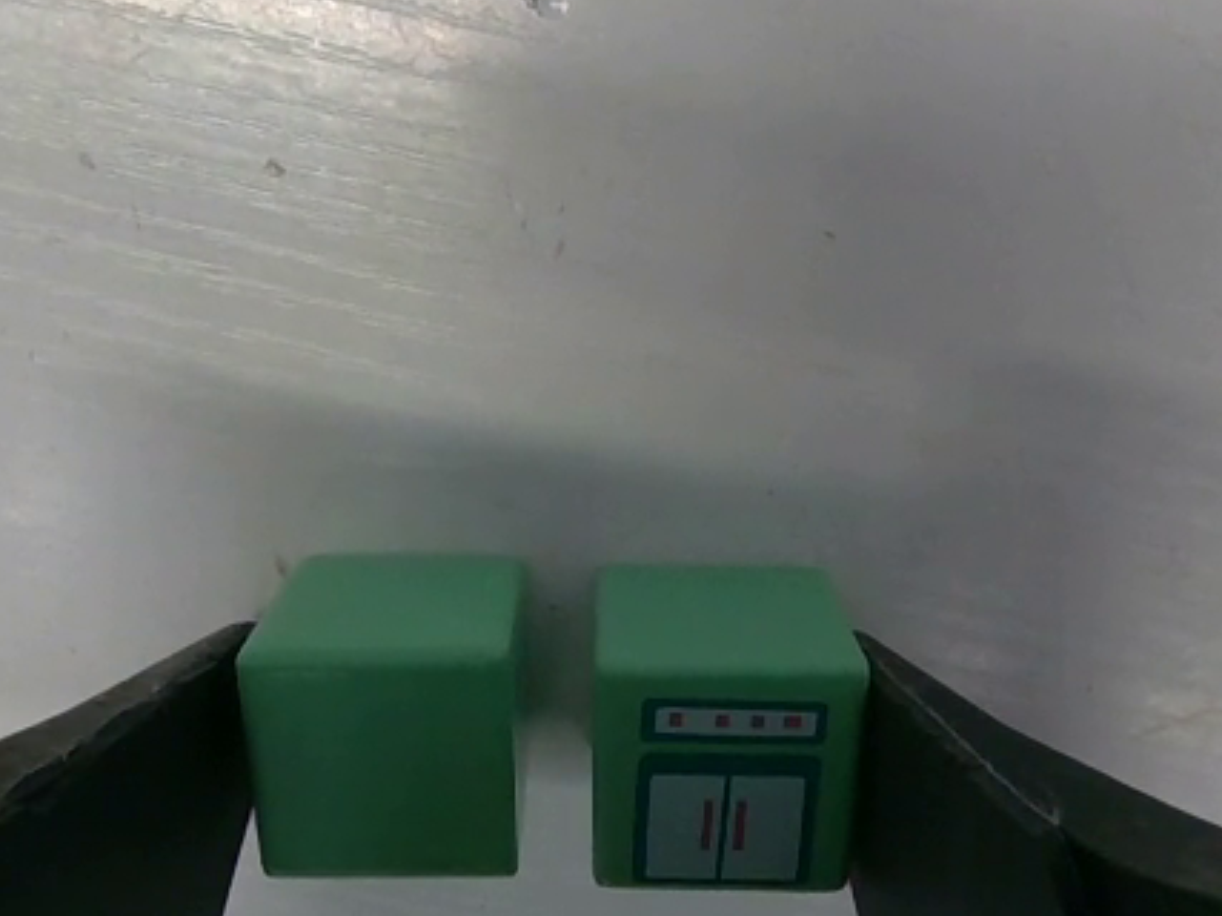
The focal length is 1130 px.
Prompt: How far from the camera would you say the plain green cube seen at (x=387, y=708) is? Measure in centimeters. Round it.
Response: 12 centimeters

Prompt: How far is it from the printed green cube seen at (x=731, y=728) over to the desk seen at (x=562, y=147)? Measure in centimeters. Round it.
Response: 7 centimeters

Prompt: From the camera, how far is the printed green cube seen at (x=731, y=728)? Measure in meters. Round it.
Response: 0.12 meters

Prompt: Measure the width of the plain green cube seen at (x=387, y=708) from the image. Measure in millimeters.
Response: 30 millimeters

